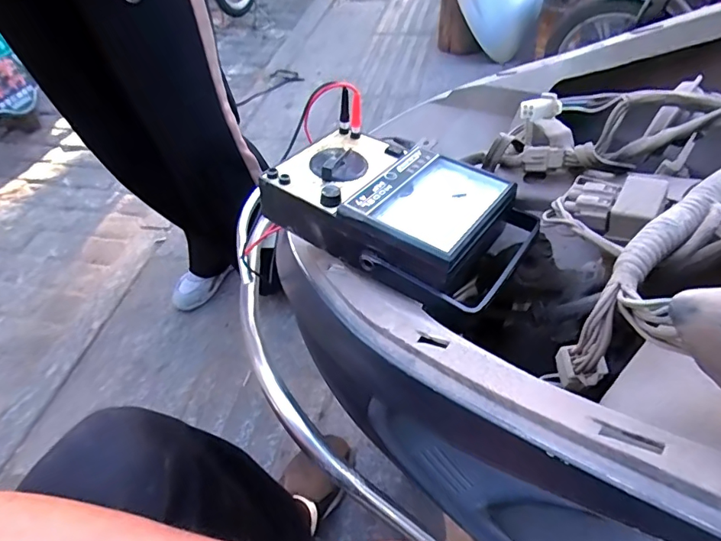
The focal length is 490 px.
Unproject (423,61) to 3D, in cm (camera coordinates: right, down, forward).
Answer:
(28.8, -95.5, 222.1)

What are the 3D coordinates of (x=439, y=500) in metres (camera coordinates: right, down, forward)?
(0.071, 0.208, 0.440)

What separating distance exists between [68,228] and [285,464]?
3.555 feet

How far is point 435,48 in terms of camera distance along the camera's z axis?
2261mm

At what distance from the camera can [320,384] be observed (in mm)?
1016

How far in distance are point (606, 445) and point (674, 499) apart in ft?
0.09

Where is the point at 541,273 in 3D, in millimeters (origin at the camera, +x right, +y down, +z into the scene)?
(151, 2, 405)

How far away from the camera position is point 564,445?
201 mm

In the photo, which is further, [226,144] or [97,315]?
[97,315]

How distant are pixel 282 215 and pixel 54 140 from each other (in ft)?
6.33

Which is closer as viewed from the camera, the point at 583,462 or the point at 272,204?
the point at 583,462

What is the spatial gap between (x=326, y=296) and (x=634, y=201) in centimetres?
21.6

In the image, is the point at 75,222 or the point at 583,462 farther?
the point at 75,222

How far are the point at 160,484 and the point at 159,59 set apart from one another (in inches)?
27.15

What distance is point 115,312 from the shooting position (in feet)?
4.05

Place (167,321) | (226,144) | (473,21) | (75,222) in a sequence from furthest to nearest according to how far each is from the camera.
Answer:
(473,21) > (75,222) > (167,321) > (226,144)

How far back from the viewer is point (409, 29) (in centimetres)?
243.6

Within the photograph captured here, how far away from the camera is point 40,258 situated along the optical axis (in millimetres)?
1425

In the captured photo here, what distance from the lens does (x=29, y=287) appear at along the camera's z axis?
134.7 cm

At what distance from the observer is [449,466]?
440 millimetres

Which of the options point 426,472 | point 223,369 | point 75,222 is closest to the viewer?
point 426,472

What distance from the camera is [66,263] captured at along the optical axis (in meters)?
1.39

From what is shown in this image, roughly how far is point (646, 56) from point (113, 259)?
4.551ft
